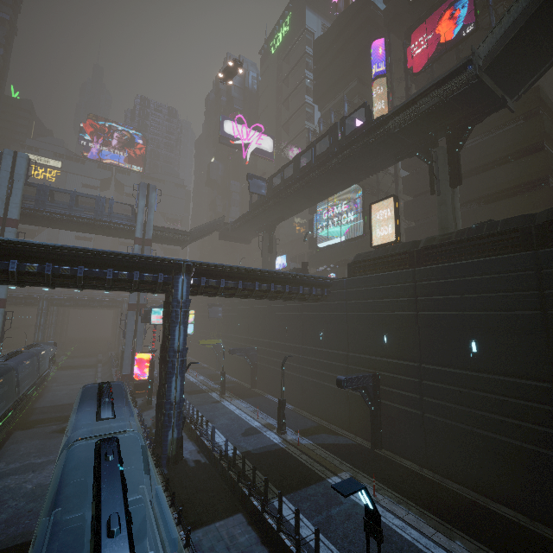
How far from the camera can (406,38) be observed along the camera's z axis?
32219 mm

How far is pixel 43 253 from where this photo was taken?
1386cm

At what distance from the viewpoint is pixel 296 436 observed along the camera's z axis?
20.3m

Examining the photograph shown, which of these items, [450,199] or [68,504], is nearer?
[68,504]

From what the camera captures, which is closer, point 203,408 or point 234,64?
point 203,408

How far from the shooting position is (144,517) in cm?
651

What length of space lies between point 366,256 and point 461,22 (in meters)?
24.4

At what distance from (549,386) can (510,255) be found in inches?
240

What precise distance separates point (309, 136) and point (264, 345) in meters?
34.1

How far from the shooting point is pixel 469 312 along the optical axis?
49.3 ft

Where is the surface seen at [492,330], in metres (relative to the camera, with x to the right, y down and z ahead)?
(11.08, 2.78, 14.21)

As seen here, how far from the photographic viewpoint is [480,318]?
14.5 meters

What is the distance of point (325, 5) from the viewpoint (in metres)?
63.2

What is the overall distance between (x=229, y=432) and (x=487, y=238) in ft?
69.7

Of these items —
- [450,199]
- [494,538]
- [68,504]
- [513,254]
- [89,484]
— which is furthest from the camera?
[450,199]

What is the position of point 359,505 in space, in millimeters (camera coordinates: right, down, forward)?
(3859, 10728, 12930)

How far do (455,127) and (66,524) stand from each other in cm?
2774

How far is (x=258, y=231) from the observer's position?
4503 centimetres

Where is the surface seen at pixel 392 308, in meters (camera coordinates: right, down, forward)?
(7.96, 2.16, 18.94)

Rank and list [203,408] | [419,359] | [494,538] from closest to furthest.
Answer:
[494,538] < [419,359] < [203,408]

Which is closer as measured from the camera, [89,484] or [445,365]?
[89,484]

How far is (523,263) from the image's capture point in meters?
13.2

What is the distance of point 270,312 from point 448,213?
2040 cm
